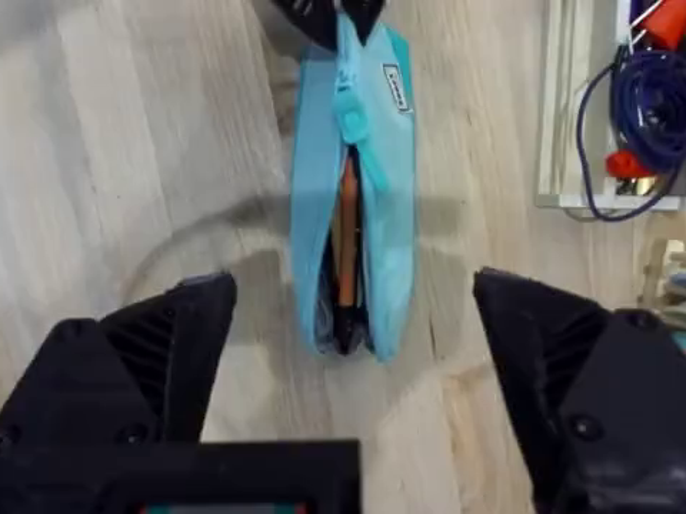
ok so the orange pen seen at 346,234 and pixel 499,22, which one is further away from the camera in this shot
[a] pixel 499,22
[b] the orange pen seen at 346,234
a
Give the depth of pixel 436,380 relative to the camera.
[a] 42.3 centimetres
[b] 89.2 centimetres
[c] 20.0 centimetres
a
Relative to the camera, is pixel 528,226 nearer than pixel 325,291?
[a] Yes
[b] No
b
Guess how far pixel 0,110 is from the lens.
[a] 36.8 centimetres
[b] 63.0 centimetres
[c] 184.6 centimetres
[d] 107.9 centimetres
a
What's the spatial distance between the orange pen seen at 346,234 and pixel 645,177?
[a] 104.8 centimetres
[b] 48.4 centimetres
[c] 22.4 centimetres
c
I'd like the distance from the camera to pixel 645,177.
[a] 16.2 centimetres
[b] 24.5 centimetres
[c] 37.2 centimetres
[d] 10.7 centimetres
c
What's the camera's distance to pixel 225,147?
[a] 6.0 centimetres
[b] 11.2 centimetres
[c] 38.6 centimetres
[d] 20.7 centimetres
c
